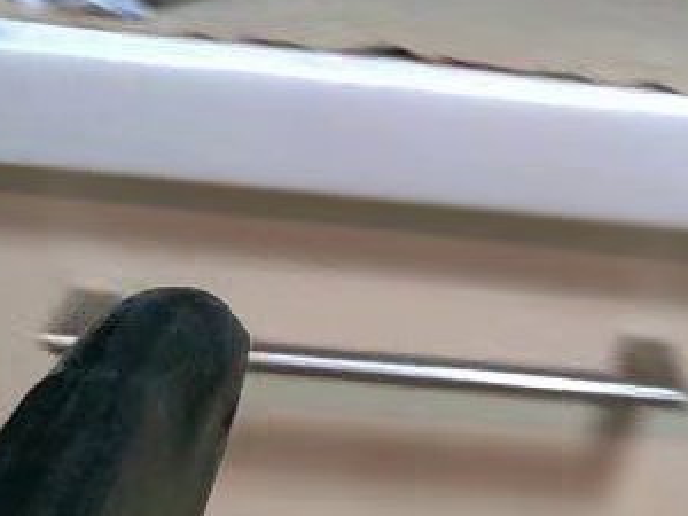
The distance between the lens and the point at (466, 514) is 13 inches.
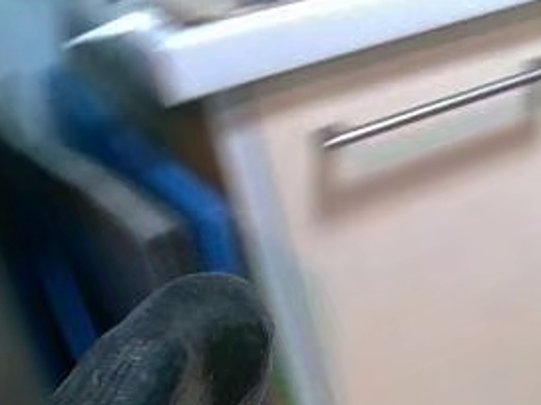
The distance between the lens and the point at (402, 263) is 25 inches.
